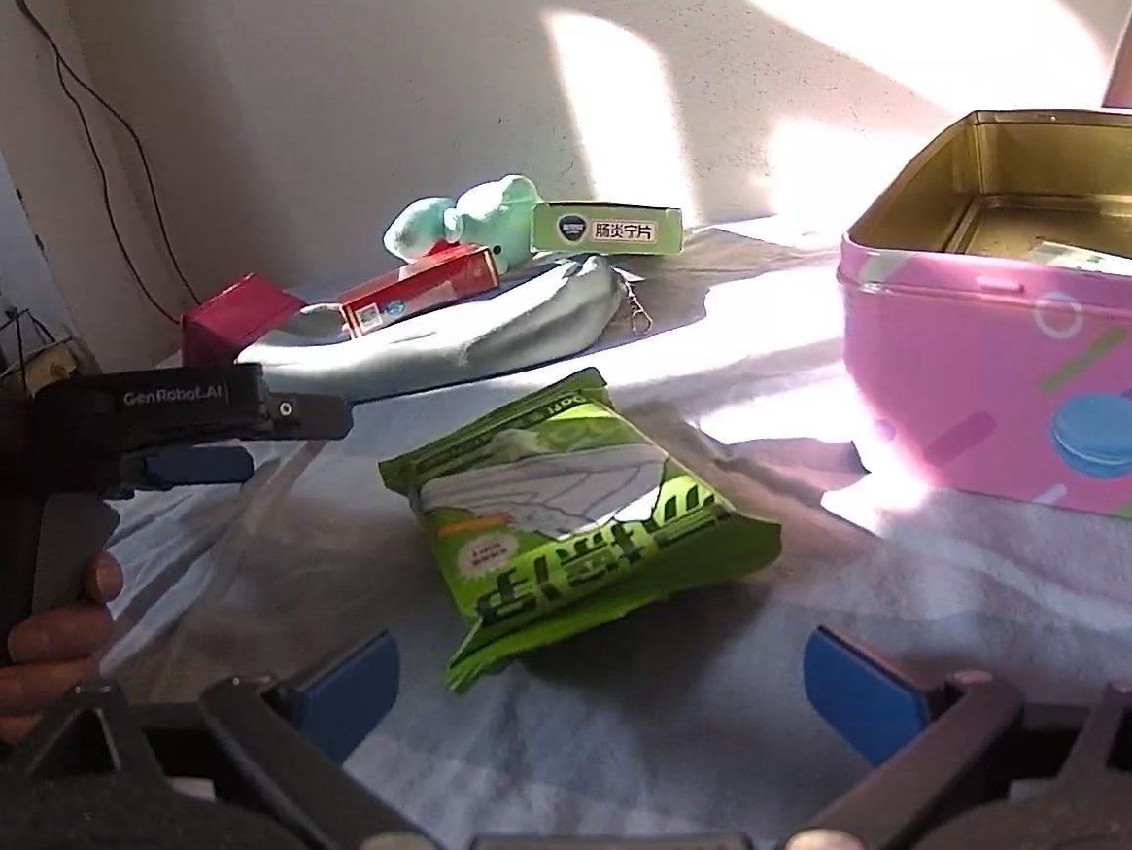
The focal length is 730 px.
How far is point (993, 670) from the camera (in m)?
0.147
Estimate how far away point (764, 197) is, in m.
0.488
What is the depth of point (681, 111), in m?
0.468
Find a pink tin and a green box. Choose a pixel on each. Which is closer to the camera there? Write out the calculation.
Pink tin: at (1097, 309), depth ≈ 14.2 cm
Green box: at (563, 227), depth ≈ 36.5 cm
Comparison: 14.2 < 36.5
Closer: pink tin
